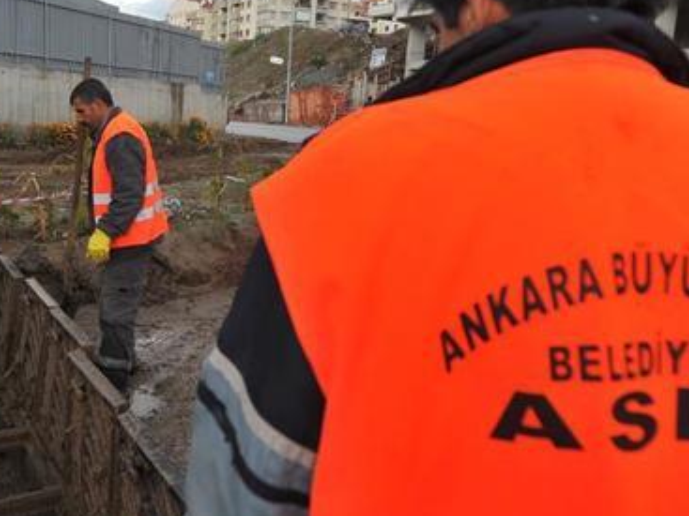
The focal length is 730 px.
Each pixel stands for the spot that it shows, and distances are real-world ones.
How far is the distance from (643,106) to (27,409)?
12.9 feet

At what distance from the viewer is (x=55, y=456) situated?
3.53m

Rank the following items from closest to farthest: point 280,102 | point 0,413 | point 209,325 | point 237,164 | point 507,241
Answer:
point 507,241 → point 0,413 → point 209,325 → point 237,164 → point 280,102

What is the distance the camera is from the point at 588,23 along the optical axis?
96 centimetres

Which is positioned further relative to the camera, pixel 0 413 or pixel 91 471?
pixel 0 413

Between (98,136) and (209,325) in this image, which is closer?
(98,136)

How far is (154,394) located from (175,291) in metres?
2.34

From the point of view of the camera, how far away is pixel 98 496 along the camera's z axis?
2963 mm

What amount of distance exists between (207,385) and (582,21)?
2.26ft

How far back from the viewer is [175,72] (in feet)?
85.5

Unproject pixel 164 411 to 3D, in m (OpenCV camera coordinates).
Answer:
(-1.18, 1.00, 4.61)

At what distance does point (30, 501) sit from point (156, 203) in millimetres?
2081

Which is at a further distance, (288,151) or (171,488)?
(288,151)

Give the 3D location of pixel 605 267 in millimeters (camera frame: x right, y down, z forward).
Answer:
(288, 10, 859)

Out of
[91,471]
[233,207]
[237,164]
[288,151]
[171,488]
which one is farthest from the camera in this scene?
[288,151]

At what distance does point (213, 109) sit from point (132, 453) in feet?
85.3

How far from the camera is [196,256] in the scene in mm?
7426

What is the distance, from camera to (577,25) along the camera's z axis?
0.95m

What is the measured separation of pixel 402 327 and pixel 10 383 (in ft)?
13.6

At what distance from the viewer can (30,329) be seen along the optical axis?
405cm

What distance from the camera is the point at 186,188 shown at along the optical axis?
12.5 metres

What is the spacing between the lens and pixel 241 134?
30192mm

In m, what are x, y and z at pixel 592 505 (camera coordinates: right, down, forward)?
(0.27, 0.28, 0.86)
